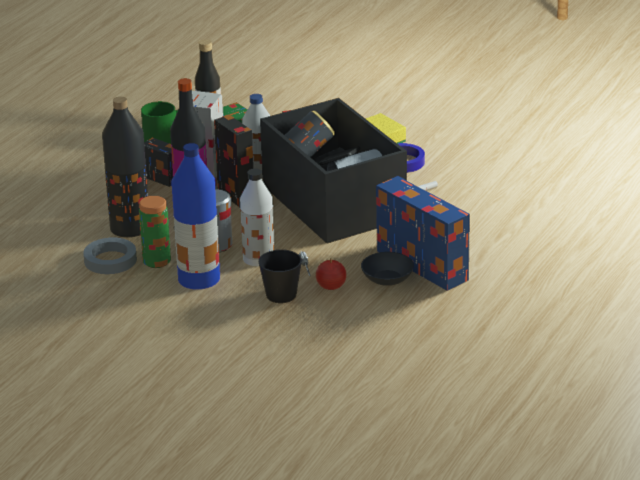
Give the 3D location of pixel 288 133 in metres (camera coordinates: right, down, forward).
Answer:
(-0.069, -0.235, 4.527)

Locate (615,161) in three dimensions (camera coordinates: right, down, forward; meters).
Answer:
(0.675, -0.179, 4.691)

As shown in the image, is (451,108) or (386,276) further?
(451,108)

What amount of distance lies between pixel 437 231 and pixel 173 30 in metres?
1.44

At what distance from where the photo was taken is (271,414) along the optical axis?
386.5 centimetres

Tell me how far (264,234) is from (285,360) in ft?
1.22

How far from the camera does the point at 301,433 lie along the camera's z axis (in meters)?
3.81

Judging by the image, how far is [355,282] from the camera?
4.26 metres

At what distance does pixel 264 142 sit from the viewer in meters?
4.56

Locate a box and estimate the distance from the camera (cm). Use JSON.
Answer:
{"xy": [233, 156], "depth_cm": 449.3}

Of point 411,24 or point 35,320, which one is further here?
point 411,24

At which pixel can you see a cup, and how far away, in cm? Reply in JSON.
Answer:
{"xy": [280, 274], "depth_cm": 415.1}

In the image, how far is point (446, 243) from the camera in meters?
4.17

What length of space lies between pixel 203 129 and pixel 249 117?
172 millimetres

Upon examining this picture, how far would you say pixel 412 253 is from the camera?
4.27 m

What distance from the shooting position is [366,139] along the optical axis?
4.54m

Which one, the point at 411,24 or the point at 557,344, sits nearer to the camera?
the point at 557,344

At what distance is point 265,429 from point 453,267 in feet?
2.02

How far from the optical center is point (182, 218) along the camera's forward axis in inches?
164.38
